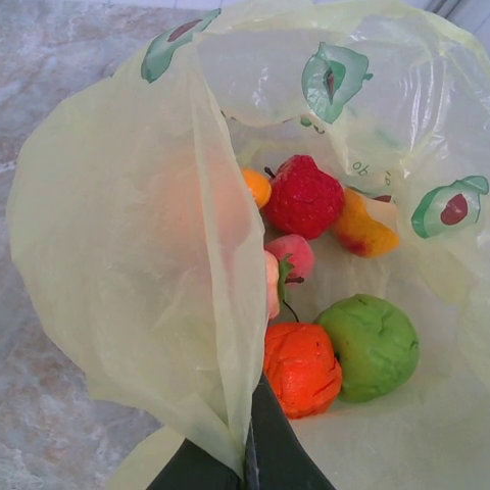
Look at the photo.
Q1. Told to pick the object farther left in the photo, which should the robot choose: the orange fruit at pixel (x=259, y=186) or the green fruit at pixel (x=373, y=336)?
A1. the orange fruit

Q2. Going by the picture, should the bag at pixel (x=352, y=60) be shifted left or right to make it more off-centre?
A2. right

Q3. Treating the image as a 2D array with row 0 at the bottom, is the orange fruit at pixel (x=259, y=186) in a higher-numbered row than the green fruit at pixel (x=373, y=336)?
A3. yes

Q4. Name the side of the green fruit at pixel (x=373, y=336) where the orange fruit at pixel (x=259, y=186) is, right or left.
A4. left

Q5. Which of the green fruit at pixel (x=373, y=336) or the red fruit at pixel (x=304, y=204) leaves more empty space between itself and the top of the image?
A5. the green fruit

